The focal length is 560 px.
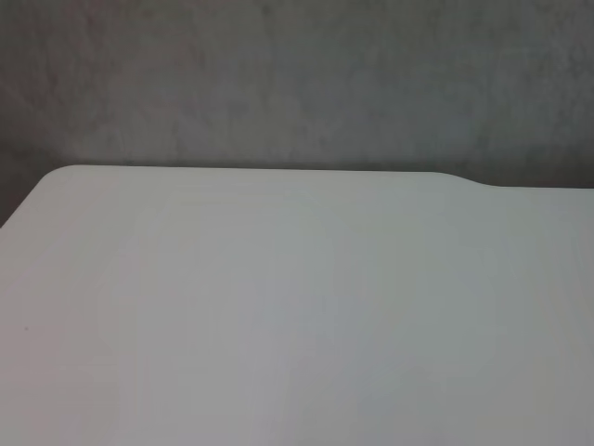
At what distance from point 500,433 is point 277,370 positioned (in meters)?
0.135

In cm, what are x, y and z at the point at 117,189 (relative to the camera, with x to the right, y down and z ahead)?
(-16.8, -3.5, 55.0)

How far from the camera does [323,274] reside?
438mm

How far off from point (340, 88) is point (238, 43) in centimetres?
10.0

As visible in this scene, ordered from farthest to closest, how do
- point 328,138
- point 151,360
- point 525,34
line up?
point 328,138
point 525,34
point 151,360

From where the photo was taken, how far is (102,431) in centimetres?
32.8

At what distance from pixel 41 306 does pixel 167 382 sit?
0.128 meters

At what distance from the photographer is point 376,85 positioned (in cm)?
51.5

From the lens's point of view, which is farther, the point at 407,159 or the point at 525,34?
the point at 407,159

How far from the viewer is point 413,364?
0.361m

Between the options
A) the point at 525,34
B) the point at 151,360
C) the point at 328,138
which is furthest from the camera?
the point at 328,138

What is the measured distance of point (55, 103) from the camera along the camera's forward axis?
0.550m

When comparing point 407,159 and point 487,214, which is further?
point 407,159

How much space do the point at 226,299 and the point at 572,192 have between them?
32.8 cm

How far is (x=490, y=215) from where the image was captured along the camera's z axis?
494mm

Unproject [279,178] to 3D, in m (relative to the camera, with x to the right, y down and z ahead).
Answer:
(-0.011, -0.046, 0.554)

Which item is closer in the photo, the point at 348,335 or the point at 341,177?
the point at 348,335

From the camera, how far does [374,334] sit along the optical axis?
15.08 inches

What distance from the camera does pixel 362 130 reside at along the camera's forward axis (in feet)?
1.779

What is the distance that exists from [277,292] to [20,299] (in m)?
0.190

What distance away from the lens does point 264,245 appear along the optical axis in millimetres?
470

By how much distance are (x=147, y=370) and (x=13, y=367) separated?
0.087 metres

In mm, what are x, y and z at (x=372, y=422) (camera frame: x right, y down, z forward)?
(47, 113, 327)
